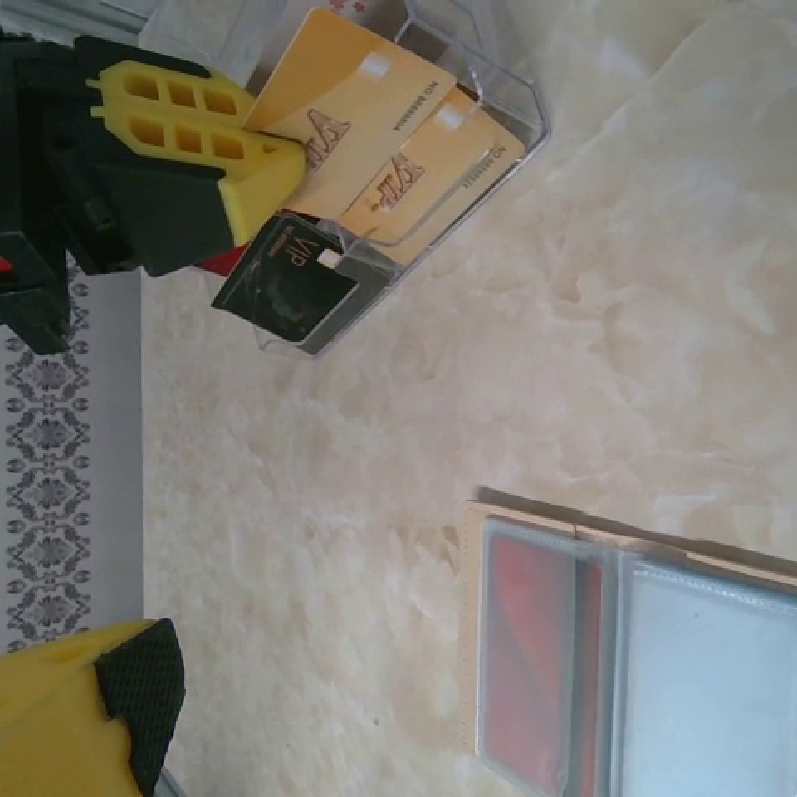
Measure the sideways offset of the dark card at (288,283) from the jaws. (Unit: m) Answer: left by 0.099 meters
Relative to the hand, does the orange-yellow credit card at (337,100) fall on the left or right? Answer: left
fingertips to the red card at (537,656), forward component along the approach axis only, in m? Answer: 0.101 meters
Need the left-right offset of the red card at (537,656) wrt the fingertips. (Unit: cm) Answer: right by 1.5 centimeters
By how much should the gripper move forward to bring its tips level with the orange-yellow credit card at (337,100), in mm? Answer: 170 millimeters
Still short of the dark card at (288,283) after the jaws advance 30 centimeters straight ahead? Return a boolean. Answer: false
